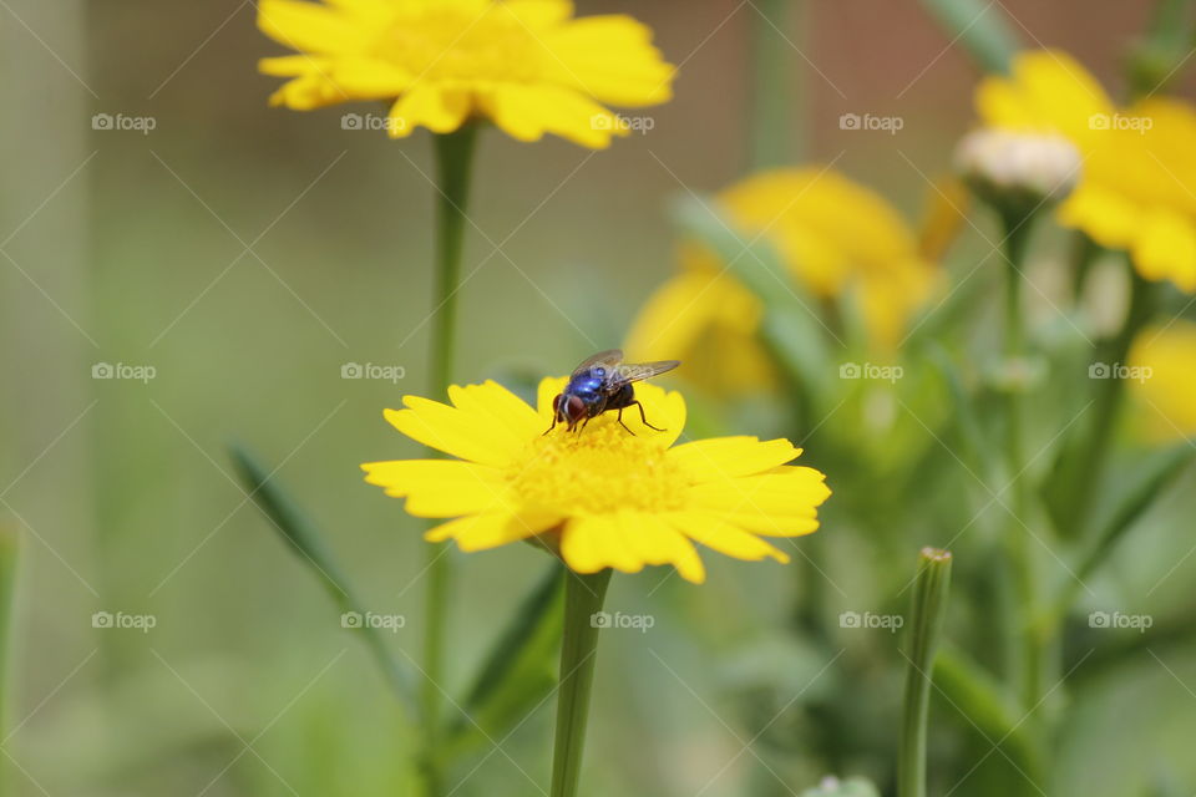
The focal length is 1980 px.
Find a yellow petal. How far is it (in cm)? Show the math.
Pixel: (441, 486)
Endpoints: (366, 476), (512, 497)
Apparent span = sqrt((512 - 366)^2 + (497 - 476)^2) = 148 px
True span ≈ 1.1 cm
Depth = focal length * true span / apparent span = 1980 * 1.1 / 148 = 14.7 cm
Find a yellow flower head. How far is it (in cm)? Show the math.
Pixel: (597, 482)
Endpoints: (369, 463), (817, 504)
Apparent span = sqrt((817 - 369)^2 + (504 - 463)^2) = 450 px
True span ≈ 3.4 cm
Depth = focal length * true span / apparent span = 1980 * 3.4 / 450 = 15.0 cm
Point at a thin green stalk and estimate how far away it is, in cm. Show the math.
Pixel: (1015, 466)
Endpoints: (1012, 216), (1030, 705)
Apparent span = sqrt((1030 - 1012)^2 + (705 - 216)^2) = 489 px
True span ≈ 5.0 cm
Depth = focal length * true span / apparent span = 1980 * 5.0 / 489 = 20.2 cm
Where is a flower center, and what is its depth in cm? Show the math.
Pixel: (598, 471)
Endpoints: (511, 467), (685, 476)
Apparent span = sqrt((685 - 511)^2 + (476 - 467)^2) = 174 px
True span ≈ 1.3 cm
Depth = focal length * true span / apparent span = 1980 * 1.3 / 174 = 14.8 cm
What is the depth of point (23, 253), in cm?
26.3
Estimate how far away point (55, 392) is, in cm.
25.2
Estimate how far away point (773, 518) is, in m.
0.143
